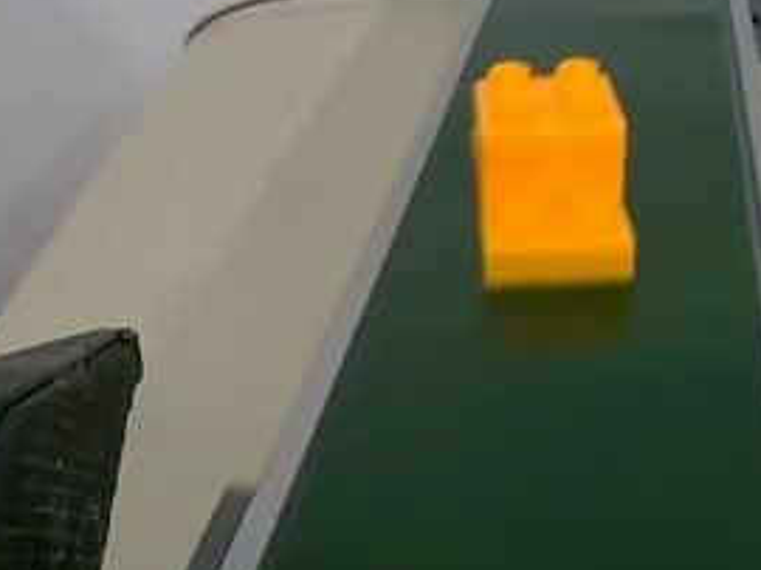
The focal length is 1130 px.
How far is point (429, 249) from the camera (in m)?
0.227
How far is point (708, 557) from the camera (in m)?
0.155
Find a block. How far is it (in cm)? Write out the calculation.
Location: (551, 176)
Edge pixels: (476, 178), (628, 169)
Size in pixels = √((628 - 476)² + (178 - 169)²) = 152 px
Physical size ≈ 2.9 cm
Distance = focal length · physical size / size in pixels = 1130 · 2.9 / 152 = 21.6 cm
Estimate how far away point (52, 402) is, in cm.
8.3
